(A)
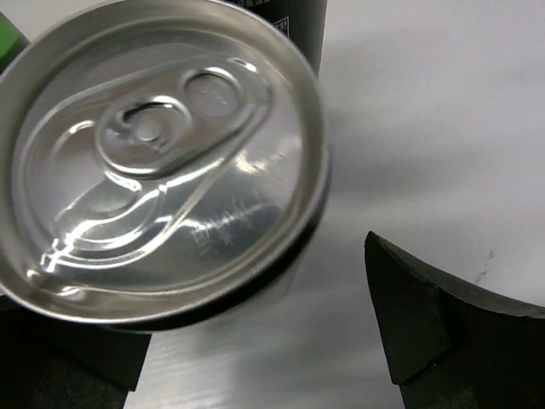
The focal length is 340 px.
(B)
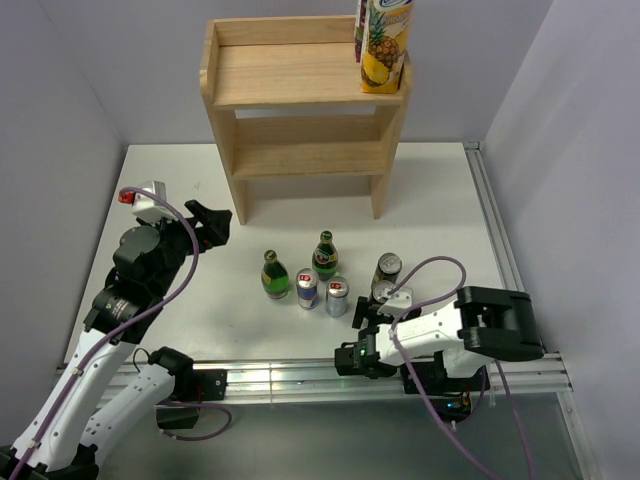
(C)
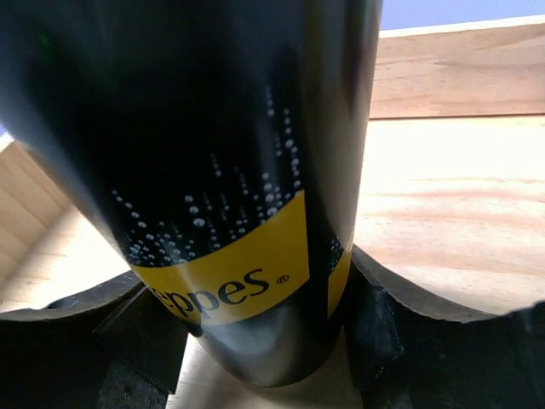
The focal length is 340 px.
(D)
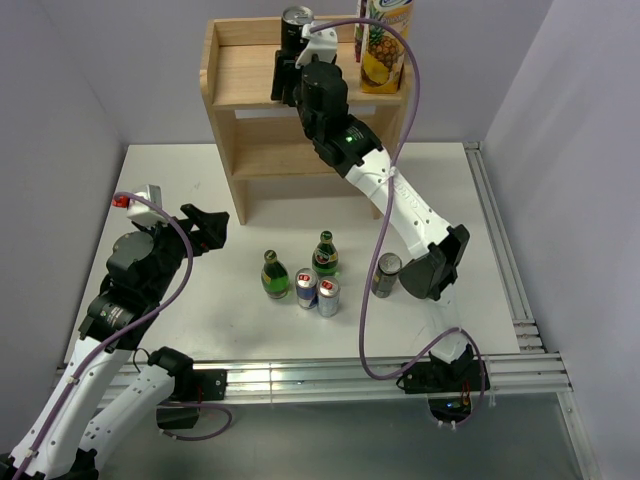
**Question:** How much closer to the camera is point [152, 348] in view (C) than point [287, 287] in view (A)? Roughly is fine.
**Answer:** 90 millimeters

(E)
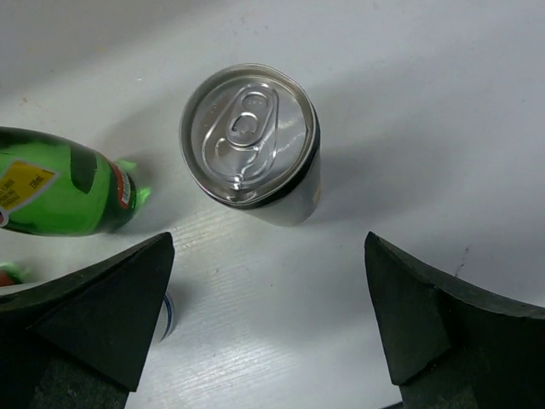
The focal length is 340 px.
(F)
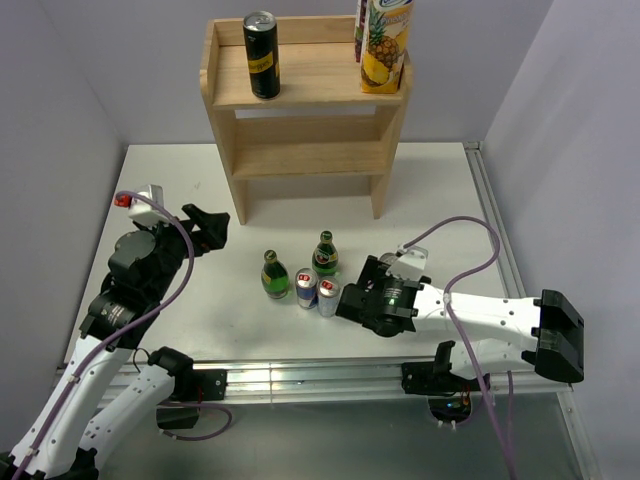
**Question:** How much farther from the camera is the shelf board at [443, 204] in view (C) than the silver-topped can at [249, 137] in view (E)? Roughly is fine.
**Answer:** 40 millimeters

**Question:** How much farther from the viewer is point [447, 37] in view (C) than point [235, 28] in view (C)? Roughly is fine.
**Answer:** 145 millimeters

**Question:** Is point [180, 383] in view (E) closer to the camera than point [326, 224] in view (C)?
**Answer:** no

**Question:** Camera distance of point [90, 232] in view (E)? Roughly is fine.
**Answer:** 244 millimeters

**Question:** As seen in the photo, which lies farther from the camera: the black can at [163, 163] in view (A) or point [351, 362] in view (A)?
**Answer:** point [351, 362] in view (A)

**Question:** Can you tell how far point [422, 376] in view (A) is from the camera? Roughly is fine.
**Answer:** 89 millimeters

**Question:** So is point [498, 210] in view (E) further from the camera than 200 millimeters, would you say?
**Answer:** yes

